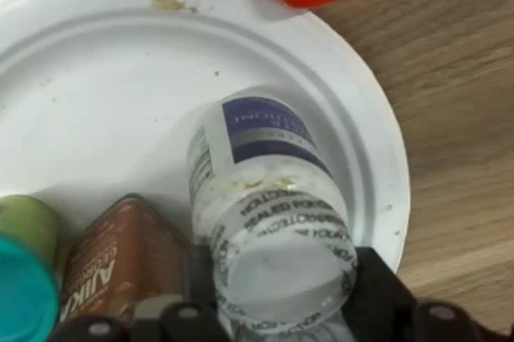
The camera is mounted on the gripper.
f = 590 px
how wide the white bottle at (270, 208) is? I'd put it at 4.4 centimetres.
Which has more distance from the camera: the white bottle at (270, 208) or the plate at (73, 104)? The plate is farther.
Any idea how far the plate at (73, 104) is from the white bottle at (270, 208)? Looks like 10.4 centimetres.
